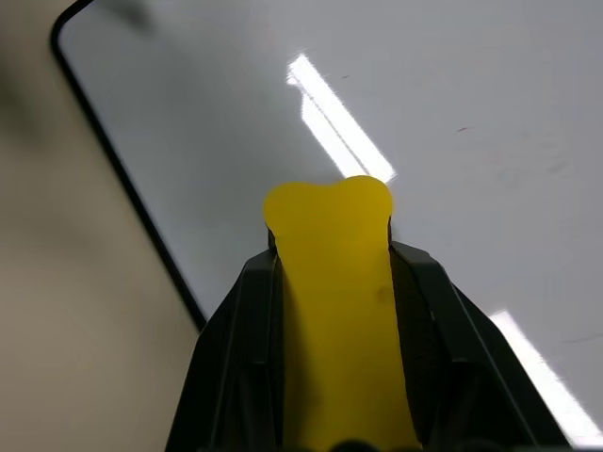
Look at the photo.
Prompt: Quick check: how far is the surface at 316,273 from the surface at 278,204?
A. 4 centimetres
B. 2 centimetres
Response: B

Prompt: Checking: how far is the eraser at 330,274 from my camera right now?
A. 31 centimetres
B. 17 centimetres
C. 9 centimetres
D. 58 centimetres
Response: C

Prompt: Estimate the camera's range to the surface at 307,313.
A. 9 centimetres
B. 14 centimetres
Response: A

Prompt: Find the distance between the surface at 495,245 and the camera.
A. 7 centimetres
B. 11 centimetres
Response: B

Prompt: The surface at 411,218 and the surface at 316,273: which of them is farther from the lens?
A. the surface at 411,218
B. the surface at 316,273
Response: A

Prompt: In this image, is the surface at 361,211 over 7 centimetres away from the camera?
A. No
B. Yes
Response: B

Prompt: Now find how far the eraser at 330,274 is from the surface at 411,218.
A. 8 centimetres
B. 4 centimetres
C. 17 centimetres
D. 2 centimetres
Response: B

